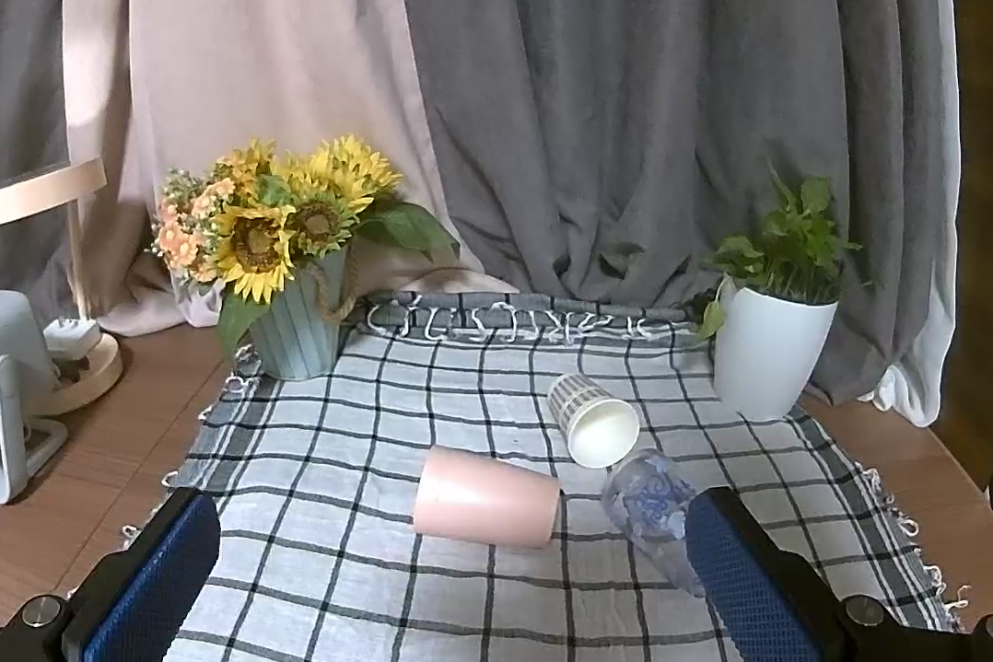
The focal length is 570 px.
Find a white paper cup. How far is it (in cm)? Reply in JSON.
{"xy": [593, 421], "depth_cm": 51.0}
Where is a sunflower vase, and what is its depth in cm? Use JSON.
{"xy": [298, 333], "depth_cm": 62.8}
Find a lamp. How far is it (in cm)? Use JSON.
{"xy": [40, 191], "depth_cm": 47.7}
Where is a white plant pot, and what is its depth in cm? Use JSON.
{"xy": [773, 352], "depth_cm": 53.8}
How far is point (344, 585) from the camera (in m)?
0.398
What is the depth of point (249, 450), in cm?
53.7
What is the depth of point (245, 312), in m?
0.534
